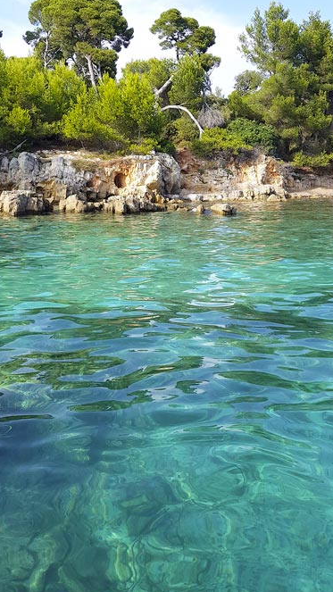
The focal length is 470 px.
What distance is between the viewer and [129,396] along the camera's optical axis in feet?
11.2

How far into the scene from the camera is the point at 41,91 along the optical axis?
102 feet

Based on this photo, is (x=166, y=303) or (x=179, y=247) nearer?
(x=166, y=303)

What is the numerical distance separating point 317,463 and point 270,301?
368cm

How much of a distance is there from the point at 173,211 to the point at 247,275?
16184mm

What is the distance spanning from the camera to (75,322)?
5.30 meters

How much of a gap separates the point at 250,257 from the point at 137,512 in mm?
7889

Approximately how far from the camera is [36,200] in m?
21.3

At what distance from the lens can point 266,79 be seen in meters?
39.2

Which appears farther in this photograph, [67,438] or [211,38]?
[211,38]

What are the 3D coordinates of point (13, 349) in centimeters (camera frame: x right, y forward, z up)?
(-145, 446, -51)

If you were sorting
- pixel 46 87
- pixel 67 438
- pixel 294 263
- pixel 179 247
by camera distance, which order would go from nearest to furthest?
pixel 67 438
pixel 294 263
pixel 179 247
pixel 46 87

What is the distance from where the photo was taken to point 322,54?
4030 centimetres

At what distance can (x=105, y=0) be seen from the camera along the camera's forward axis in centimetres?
4370

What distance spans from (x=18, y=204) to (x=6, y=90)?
14082mm

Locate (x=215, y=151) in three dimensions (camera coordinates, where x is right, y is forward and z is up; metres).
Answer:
(3.92, 37.64, 11.56)

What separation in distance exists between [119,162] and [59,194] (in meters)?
4.52

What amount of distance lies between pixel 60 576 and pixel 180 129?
41344 millimetres

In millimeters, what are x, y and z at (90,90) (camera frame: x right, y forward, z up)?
(-5631, 34699, 15234)

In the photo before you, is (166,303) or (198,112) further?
(198,112)

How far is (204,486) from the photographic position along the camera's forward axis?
2.38 meters

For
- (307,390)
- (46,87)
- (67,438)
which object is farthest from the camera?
(46,87)

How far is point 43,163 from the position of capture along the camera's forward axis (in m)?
27.2
